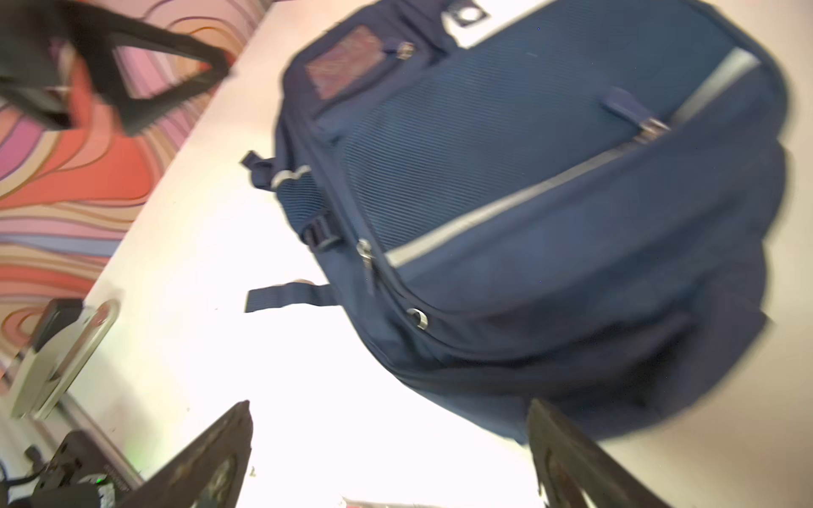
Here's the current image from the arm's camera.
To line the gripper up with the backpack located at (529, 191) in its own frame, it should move 8 centimeters to the right and 4 centimeters up.
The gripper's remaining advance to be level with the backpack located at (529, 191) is 11 centimeters.
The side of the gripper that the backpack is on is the right.
